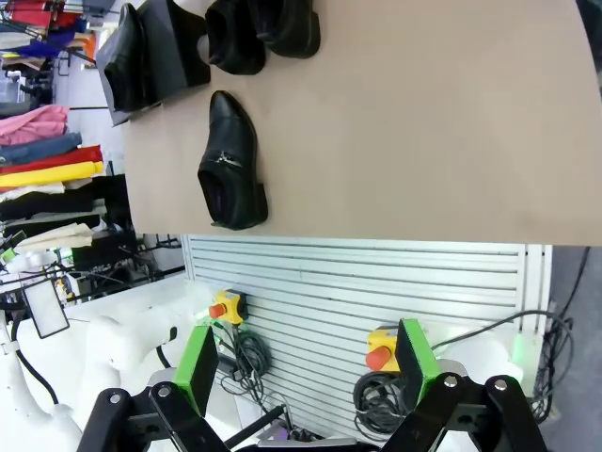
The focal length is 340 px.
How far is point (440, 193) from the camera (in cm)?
42.3
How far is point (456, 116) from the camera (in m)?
0.386
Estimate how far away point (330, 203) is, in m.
0.538
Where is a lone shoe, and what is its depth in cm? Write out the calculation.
Location: (230, 160)
Endpoints: (199, 164), (257, 155)
Apparent size = √((257 − 199)² + (164 − 155)²) = 59 px
True size ≈ 10.5 cm
Distance = focal length × true size / apparent size = 340 × 10.5 / 59 = 60.5 cm
